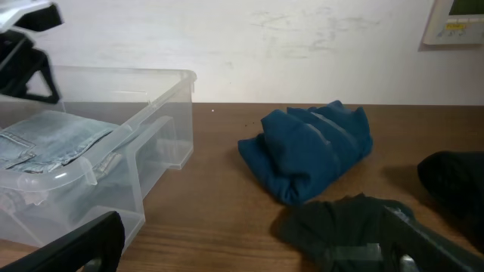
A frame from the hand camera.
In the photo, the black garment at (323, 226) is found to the right of the gripper.
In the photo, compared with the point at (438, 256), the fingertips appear higher.
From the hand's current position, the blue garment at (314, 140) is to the right.
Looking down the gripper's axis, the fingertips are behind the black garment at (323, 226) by 12.2cm.
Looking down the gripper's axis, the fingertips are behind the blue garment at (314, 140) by 20.4cm.
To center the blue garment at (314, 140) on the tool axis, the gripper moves 9.2cm right and 6.1cm down.
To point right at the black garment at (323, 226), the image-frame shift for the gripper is down.
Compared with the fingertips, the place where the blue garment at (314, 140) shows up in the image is higher.
